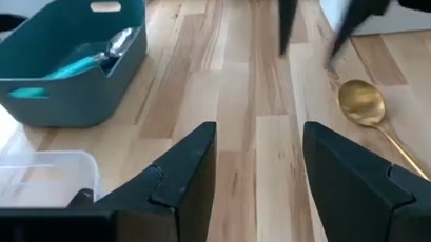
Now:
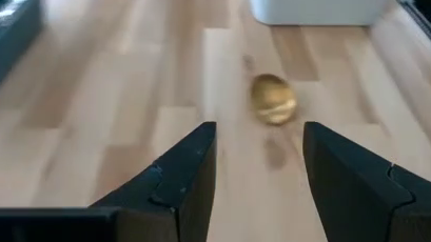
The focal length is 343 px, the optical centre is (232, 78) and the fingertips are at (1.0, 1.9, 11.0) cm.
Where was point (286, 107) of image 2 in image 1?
[376, 110]
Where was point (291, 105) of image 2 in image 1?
[381, 108]
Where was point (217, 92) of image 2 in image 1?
[306, 100]
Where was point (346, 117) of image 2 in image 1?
out of view
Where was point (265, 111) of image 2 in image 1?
[355, 114]
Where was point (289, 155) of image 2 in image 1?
[385, 154]
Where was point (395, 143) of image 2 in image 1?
out of view
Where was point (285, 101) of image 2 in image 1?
[374, 105]
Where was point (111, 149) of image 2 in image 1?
[219, 155]
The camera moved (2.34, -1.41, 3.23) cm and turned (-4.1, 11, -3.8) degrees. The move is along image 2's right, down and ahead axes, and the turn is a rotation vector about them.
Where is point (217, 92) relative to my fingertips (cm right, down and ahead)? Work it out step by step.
Same point in image 1: (306, 100)
Lens distortion: small
Corrected for the turn = (306, 100) rotated by (4.1, -11, 3.8) degrees = (238, 78)
Parallax in x = 238 - 217 = 21 px
Pixels from centre = 238 - 232 = 6 px
Depth = (focal length · move right - pixels from centre · move ahead) / parallax = (343 · 2.34 - 6 · 3.23) / 21 = (802.62 - 19.38) / 21 = 783.24 / 21 = 37.3 cm
Right of the camera = (x - centre x) · depth / focal length = (217 - 232) · 37.3 / 343 = -1.6 cm
Down from the camera = (y - centre y) · depth / focal length = (92 - 78) · 37.3 / 343 = 1.5 cm
Offset = (right, down, depth) - fingertips = (-1.6, 1.5, 37.3) - (1.0, 1.9, 11.0) = (-2.6, -0.4, 26.3) cm
Is that point where the fingertips would close? no
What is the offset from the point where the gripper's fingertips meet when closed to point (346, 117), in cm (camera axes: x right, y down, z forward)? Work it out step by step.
Same point in image 1: out of view, so can't triangulate
Depth by eye ≈ 35.0 cm
Right of the camera = (x - centre x) · depth / focal length = (346 - 232) · 35.0 / 343 = 11.6 cm
Down from the camera = (y - centre y) · depth / focal length = (117 - 78) · 35.0 / 343 = 4.0 cm
Offset = (right, down, depth) - fingertips = (11.6, 4.0, 35.0) - (1.0, 1.9, 11.0) = (10.6, 2.1, 24.0) cm
Is that point where the fingertips would close? no
